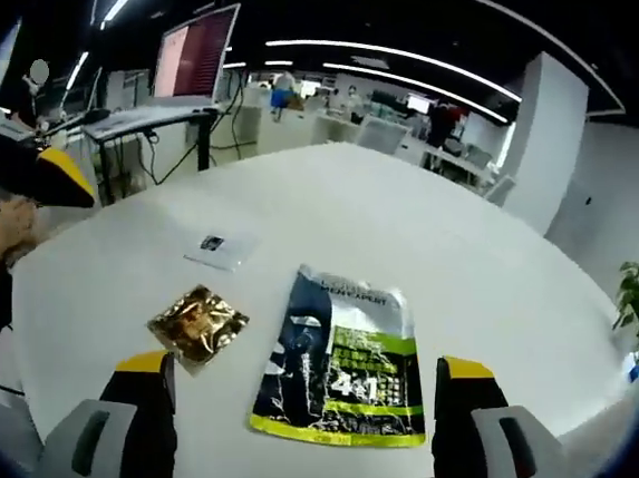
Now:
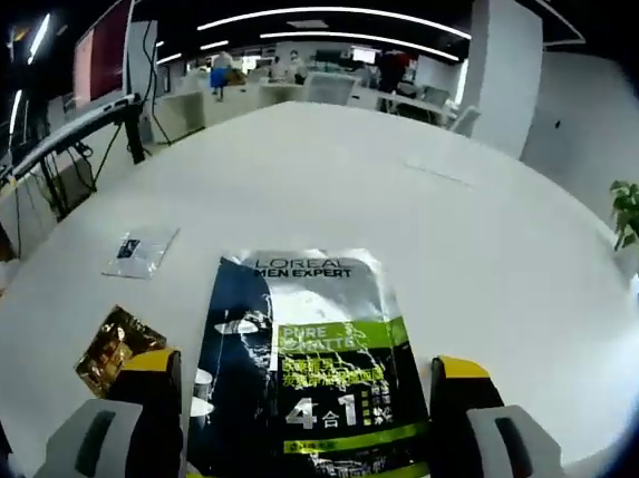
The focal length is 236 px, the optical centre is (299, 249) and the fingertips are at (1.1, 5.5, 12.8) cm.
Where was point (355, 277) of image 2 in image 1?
[388, 306]
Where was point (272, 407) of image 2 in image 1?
[324, 377]
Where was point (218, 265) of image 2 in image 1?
[295, 276]
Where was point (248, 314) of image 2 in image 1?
[314, 314]
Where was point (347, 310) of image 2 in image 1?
[379, 325]
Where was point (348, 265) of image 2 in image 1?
[384, 297]
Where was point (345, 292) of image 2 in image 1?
[379, 314]
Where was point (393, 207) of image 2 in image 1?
[422, 262]
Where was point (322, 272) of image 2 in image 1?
[367, 298]
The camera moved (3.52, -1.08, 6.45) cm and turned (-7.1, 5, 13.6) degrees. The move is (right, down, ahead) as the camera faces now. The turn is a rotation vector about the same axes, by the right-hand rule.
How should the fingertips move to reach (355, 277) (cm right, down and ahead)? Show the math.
Match in image 1: (388, 306)
Lens distortion: too large to triangulate
Depth by eye ~ 15.9 cm
Right of the camera = (x - centre x) * depth / focal length = (355 - 299) * 15.9 / 236 = 3.8 cm
Down from the camera = (y - centre y) * depth / focal length = (277 - 249) * 15.9 / 236 = 1.9 cm
Offset = (right, down, depth) - fingertips = (3.8, 1.9, 15.9) - (1.1, 5.5, 12.8) = (2.7, -3.6, 3.1) cm
Between the fingers? no
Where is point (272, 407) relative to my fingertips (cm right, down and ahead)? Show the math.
Match in image 1: (324, 377)
Lens distortion: too large to triangulate
Depth by eye ~ 9.4 cm
Right of the camera ~ -1.3 cm
Down from the camera ~ 7.6 cm
Offset = (right, down, depth) - fingertips = (-1.3, 7.6, 9.4) - (1.1, 5.5, 12.8) = (-2.4, 2.1, -3.4) cm
Between the fingers? no
